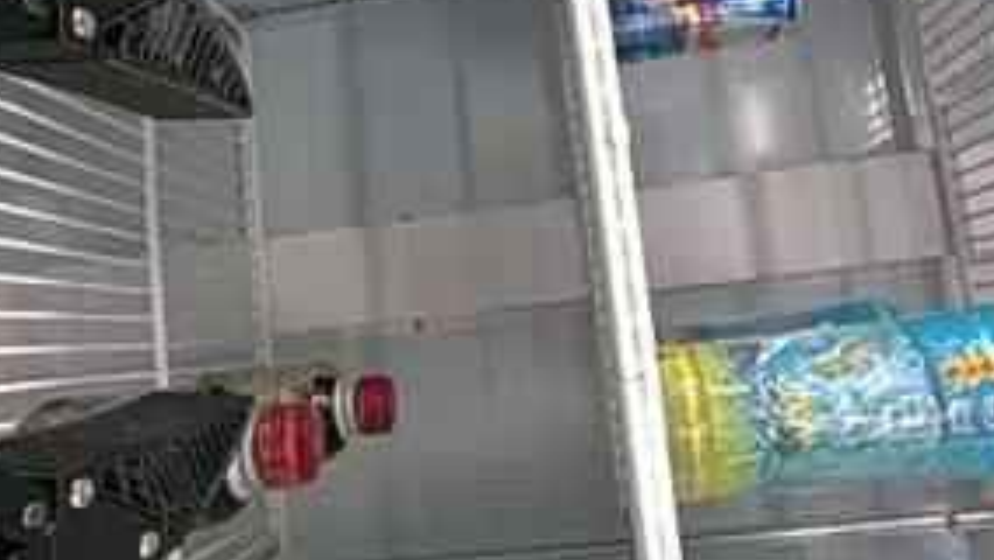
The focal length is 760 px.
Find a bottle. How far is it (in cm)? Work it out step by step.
Position in the image: (873, 393)
Opposite edges: (909, 318), (922, 475)
Size in pixels = √((922 − 909)² + (475 − 318)²) = 158 px
Physical size ≈ 6.3 cm
Depth = focal length × physical size ÷ size in pixels = 760 × 6.3 ÷ 158 = 30.3 cm
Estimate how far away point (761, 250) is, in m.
0.599
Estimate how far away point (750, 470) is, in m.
0.303
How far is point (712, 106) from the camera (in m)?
0.637
